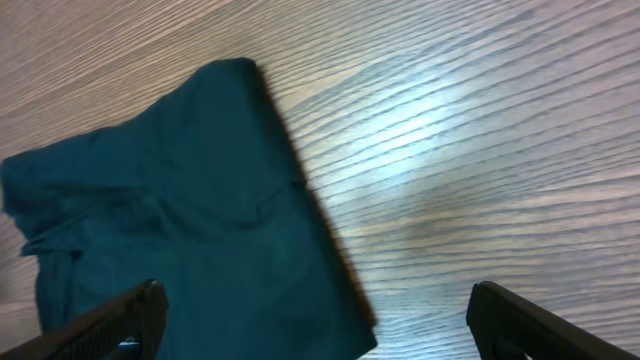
<question>How far past the fingertips, in the pointing direction, is the black garment at (165, 198)?</question>
<answer>about 18.7 centimeters</answer>
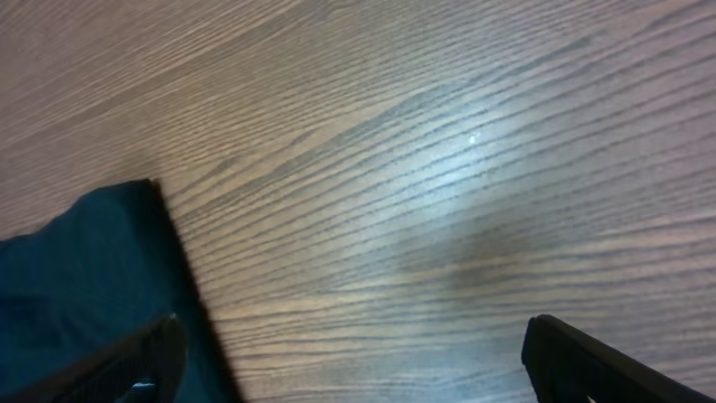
<question>How far past the fingertips, in the pointing direction, is the black fabric at (95, 279)?</question>
<answer>about 19.1 centimeters</answer>
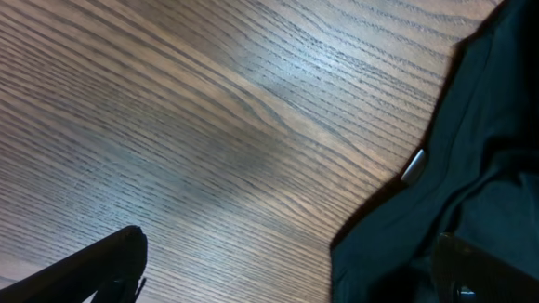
<question>How far past the fingertips, in the pointing direction, is the garment at (497, 192)?</question>
<answer>about 11.7 centimeters</answer>
